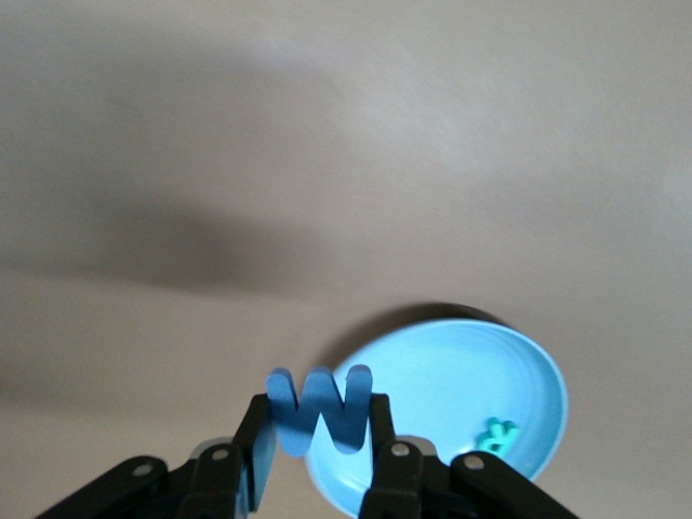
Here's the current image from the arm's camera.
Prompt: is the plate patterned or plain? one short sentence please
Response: the plate is plain, with no printed pattern on it.

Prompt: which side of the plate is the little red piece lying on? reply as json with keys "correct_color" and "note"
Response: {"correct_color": "teal green", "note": "the little piece on the plate is teal green, not red, and it's toward the lower right of the plate"}

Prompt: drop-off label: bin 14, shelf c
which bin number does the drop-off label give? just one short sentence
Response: the label says bin 14.

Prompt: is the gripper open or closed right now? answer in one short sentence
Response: it's closed around a blue zigzag-shaped letter.

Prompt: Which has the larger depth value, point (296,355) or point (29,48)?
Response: Point (296,355) is further away.

